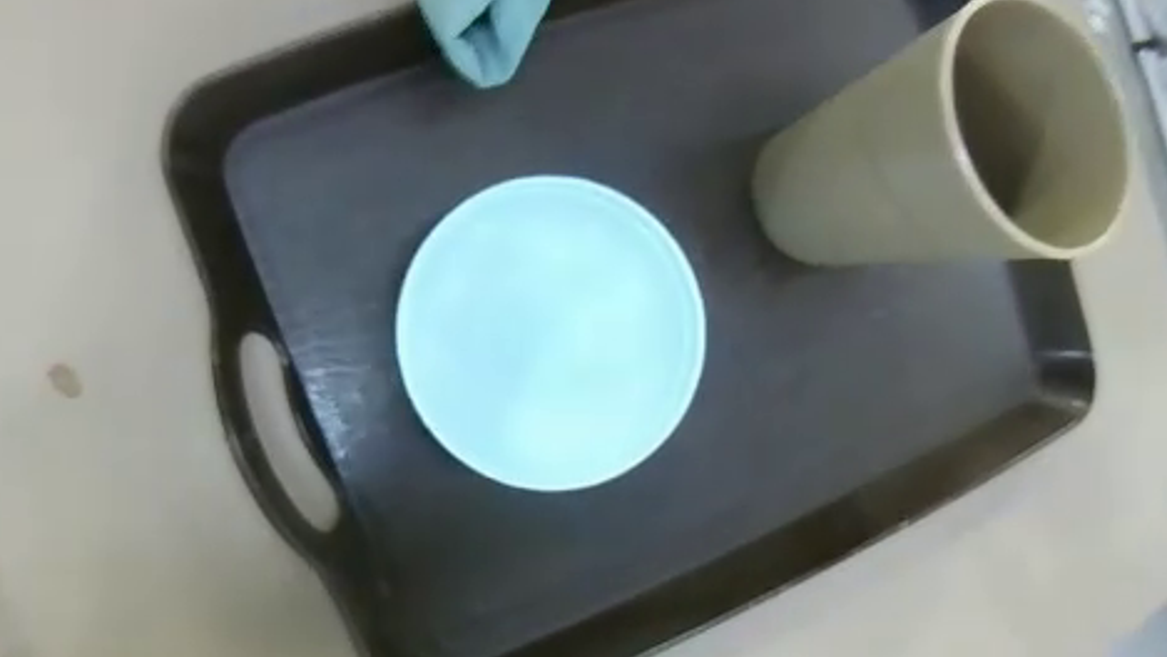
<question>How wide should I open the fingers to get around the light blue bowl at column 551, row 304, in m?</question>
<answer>Looks like 0.124m.</answer>
